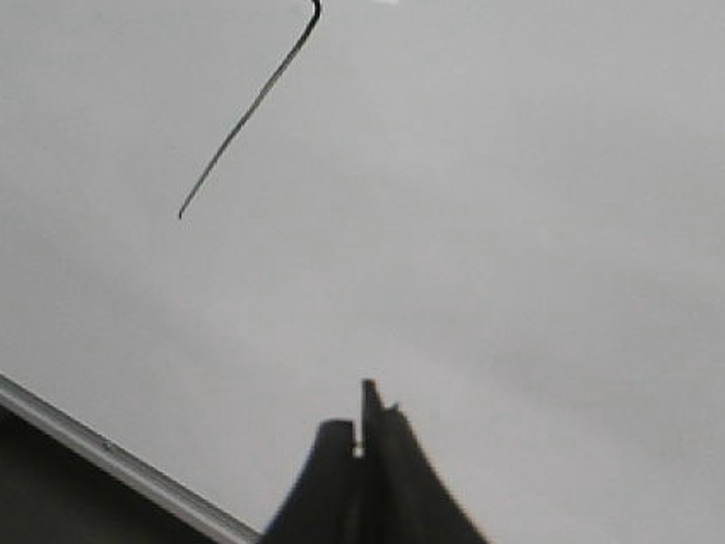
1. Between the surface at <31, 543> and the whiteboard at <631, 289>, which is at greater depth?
Looks like the surface at <31, 543>.
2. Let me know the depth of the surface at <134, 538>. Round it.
48 in, roughly.
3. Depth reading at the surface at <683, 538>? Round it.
14 in.
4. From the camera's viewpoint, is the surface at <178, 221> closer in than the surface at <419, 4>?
No
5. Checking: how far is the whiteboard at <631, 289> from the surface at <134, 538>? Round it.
They're about 41 in apart.
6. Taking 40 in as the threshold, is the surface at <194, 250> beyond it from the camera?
No
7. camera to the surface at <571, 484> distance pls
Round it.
That's 14 in.
